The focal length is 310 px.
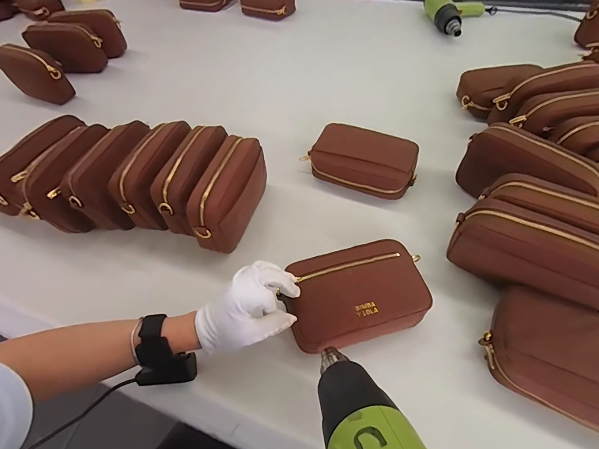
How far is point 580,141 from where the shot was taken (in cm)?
48.4

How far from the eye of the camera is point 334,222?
0.584m

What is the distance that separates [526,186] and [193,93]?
1.028 meters

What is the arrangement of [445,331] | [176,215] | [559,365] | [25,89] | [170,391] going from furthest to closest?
[25,89] > [176,215] > [445,331] > [170,391] > [559,365]

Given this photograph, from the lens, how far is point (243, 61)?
1.077 m

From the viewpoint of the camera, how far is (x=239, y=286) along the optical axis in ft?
1.226

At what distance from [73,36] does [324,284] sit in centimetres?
98.4

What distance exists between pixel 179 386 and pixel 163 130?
16.35 inches

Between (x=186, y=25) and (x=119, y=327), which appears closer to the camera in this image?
(x=119, y=327)

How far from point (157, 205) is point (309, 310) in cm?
28.1

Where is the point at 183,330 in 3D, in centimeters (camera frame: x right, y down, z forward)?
(-14.3, 13.1, 38.3)

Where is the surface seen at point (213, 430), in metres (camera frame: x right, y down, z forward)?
(-0.108, 0.259, 0.390)

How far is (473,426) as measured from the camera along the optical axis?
38.1cm

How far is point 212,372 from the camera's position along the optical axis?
426 mm

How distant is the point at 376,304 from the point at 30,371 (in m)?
0.393

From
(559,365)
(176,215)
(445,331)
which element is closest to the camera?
(559,365)

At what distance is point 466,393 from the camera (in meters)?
0.404

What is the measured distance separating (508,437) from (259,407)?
0.989ft

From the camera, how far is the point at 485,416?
15.19 inches

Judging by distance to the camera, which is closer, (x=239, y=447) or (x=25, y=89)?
(x=239, y=447)

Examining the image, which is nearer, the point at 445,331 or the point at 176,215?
the point at 445,331

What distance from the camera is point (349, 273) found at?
434 mm

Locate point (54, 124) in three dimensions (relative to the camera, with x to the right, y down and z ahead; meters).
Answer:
(-0.461, -0.188, 0.583)
